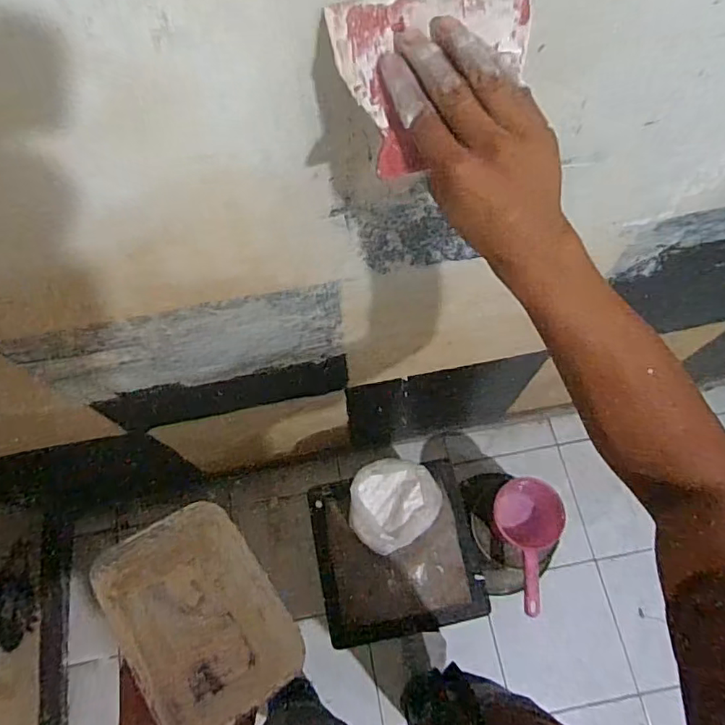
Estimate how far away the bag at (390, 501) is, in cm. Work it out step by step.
Edge pixels: (388, 458), (388, 555)
Actual size: about 17.8 cm
Size in the image = 555 - 458 = 97 px
Focal length: about 550 px
Distance = focal length * actual size / size in the image = 550 * 17.8 / 97 = 100.9 cm
